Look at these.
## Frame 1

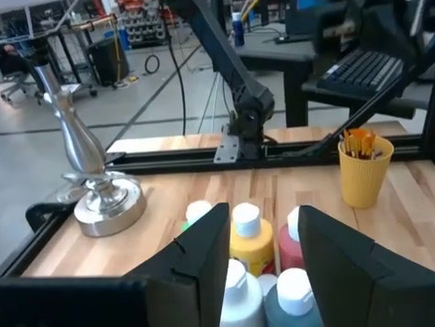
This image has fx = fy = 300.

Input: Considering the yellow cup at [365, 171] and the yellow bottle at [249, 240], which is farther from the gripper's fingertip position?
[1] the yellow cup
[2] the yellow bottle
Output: [1]
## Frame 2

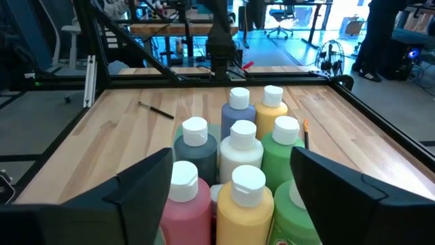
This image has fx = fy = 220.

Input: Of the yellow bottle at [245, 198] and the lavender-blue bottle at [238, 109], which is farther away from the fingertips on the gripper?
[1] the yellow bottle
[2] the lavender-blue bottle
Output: [2]
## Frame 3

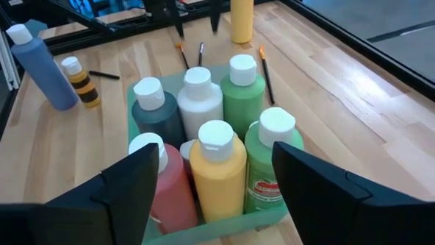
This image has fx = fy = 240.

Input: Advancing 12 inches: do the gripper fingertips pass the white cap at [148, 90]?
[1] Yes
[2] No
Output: [1]
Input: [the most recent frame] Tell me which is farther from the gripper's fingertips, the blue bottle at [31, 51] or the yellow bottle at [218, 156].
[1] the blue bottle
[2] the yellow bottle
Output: [1]
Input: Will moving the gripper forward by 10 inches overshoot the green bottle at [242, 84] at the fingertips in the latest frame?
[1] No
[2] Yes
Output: [2]
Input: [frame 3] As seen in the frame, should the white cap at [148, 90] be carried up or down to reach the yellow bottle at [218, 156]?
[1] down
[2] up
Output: [1]
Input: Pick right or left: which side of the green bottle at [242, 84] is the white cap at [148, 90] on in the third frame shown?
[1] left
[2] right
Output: [1]
